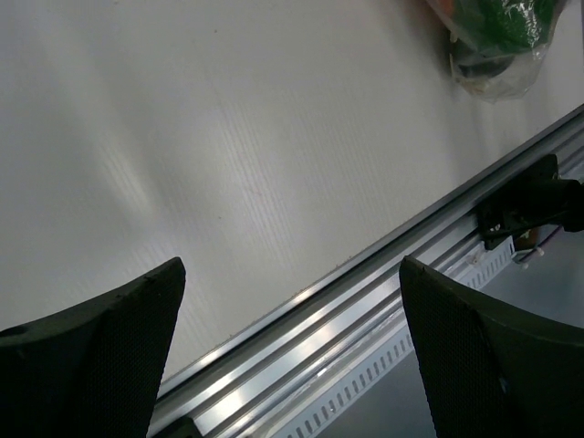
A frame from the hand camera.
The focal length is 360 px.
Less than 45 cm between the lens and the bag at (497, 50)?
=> yes
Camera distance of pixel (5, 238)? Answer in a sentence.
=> I'd estimate 22.1 cm.
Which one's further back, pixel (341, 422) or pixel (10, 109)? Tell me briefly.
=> Pixel (341, 422), by depth.
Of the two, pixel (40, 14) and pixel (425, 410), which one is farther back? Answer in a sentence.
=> Pixel (425, 410) is the farther one.
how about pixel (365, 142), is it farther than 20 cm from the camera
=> yes
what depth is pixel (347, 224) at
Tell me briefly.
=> Roughly 35.9 cm from the viewpoint.
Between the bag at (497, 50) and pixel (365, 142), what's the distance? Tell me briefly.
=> ~14.7 cm
